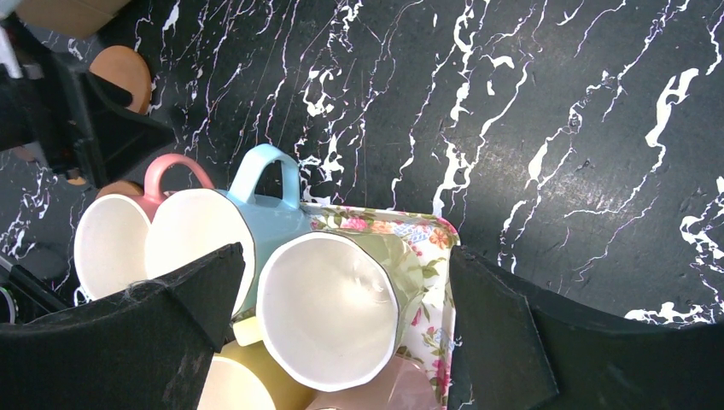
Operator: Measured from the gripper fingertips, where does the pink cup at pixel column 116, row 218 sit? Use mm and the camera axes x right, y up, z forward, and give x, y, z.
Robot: (-171, 11, 117)
